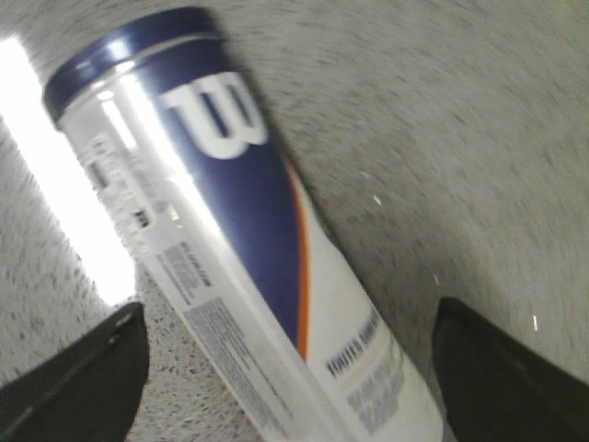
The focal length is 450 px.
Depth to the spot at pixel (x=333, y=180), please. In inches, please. That's 9.7 in.
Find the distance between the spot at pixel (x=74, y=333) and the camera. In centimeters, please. 22.2 cm or so.
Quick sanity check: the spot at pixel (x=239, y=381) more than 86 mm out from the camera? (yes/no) yes
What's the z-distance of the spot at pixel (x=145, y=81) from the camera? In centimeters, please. About 15.6 cm from the camera.
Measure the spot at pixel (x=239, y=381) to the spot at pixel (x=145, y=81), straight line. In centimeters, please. Somewhere around 12.0 cm.
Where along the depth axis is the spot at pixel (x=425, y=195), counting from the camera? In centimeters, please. 25.7 cm or so.
